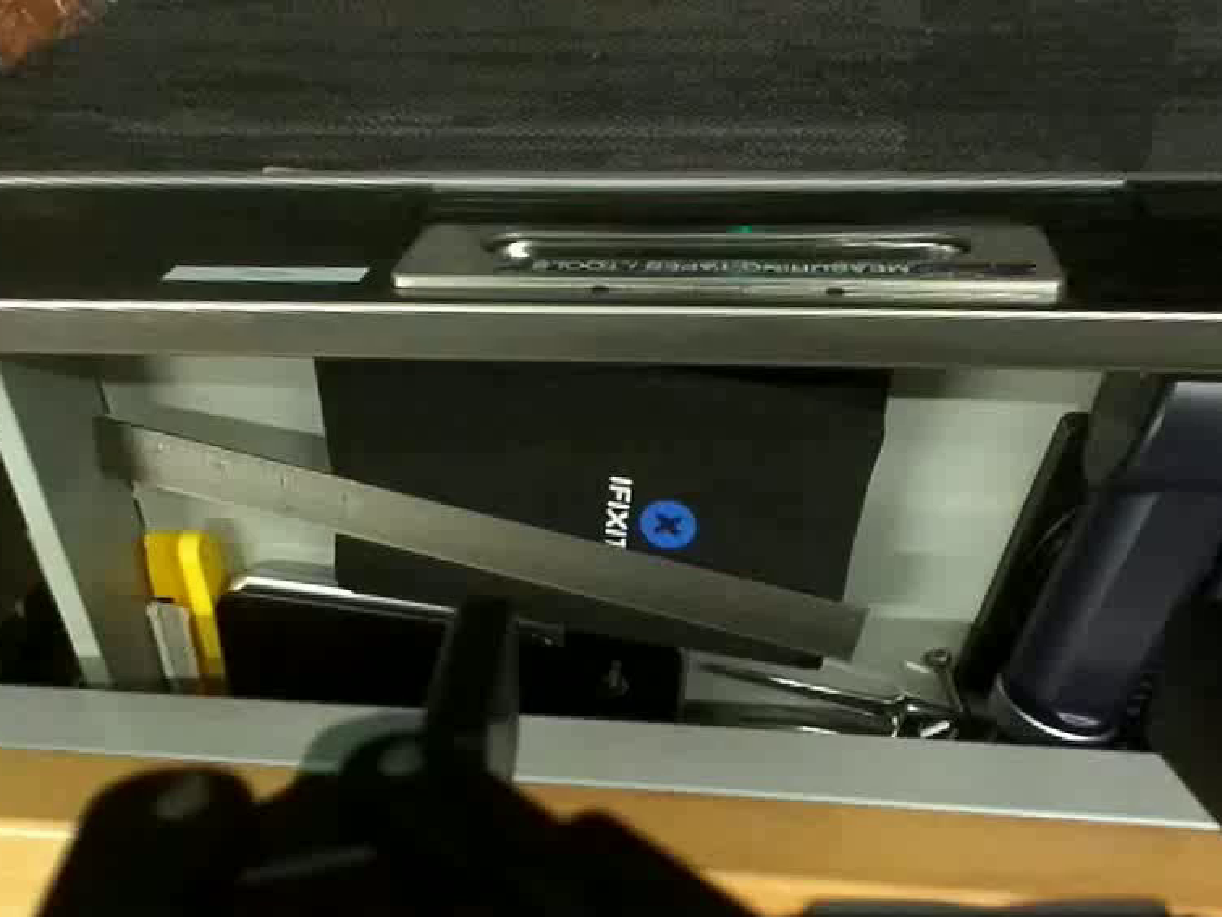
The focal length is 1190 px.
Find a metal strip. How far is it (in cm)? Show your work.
Location: (661, 587)
Endpoints: (101, 446), (858, 637)
Size in the image = √((858 − 101)² + (637 − 446)²) = 781 px
True size ≈ 31.3 cm
Distance from the camera = focal length × true size ÷ size in the image = 1190 × 31.3 ÷ 781 = 47.7 cm
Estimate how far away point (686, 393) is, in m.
0.409
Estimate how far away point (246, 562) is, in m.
0.520
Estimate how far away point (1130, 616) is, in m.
0.425
